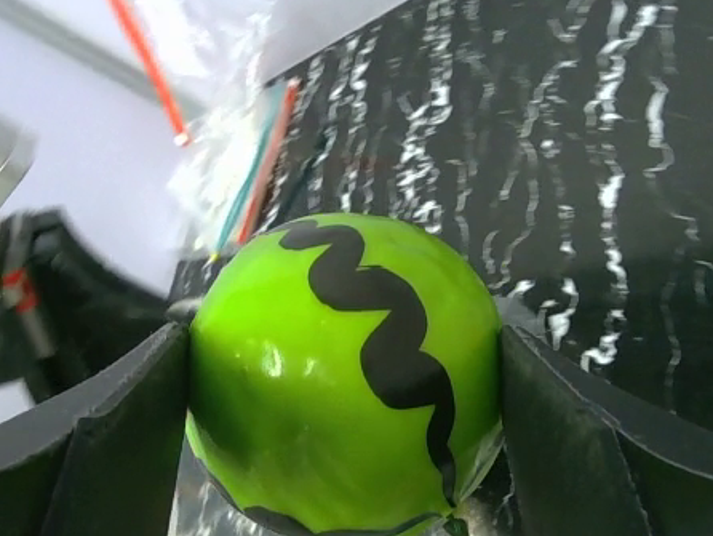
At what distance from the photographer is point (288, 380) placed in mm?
119

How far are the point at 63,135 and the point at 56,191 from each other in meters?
0.09

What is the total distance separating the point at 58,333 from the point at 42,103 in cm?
76.4

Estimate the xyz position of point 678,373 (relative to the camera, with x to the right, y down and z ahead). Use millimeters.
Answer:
(207, 68, 402)

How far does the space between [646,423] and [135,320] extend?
29.2 centimetres

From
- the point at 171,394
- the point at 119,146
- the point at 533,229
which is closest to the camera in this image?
the point at 171,394

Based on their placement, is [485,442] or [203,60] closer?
[485,442]

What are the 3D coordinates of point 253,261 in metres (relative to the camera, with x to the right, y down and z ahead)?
(-0.022, -0.001, 0.136)

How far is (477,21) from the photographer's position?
0.67 m

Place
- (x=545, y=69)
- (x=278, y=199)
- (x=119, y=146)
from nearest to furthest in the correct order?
(x=545, y=69)
(x=278, y=199)
(x=119, y=146)

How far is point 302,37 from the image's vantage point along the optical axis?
895 mm

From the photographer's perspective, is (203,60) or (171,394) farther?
(203,60)

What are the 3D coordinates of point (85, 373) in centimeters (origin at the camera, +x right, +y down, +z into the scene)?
(-13.8, 5.4, 32.0)

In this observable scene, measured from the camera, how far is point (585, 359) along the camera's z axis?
451mm

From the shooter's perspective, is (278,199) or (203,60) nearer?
(278,199)

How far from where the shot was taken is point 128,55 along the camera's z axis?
0.99m

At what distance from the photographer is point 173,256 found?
1.03 metres

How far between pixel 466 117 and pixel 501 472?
13.54 inches

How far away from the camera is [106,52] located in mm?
989

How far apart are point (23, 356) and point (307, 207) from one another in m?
0.52

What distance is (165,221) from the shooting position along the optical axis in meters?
1.05

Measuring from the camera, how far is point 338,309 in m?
0.12

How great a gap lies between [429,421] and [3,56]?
3.286 feet
